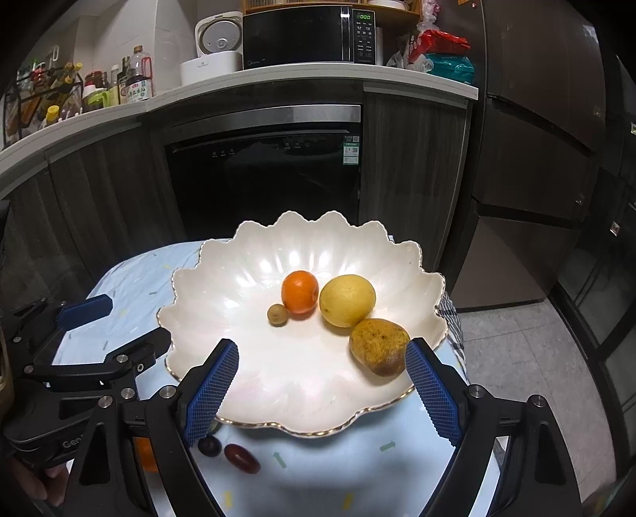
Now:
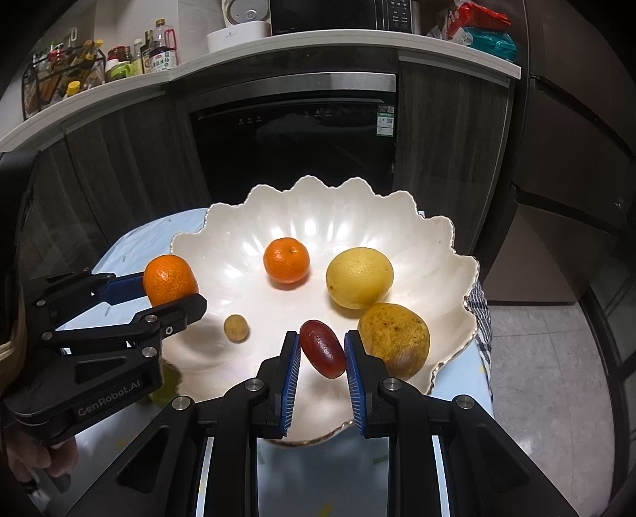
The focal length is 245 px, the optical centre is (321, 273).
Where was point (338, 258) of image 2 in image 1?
[330, 285]
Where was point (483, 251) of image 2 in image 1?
[448, 262]
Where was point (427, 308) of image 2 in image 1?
[406, 318]
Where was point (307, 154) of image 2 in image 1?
[277, 185]
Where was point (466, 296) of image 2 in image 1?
[436, 306]
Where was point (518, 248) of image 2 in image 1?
[482, 255]
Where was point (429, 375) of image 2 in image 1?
hidden
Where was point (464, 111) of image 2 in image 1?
[424, 134]
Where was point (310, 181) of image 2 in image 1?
[291, 216]
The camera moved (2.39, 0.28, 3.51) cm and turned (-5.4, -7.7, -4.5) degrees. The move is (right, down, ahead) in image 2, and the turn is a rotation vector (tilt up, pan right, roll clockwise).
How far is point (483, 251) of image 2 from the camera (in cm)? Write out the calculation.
Match in image 1: (448, 262)
Lens distortion: too large to triangulate
Depth by eye ≈ 70.8 cm
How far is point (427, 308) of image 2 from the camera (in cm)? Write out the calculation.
Match in image 1: (406, 318)
Lens distortion: too large to triangulate
Depth by eye ≈ 19.8 cm
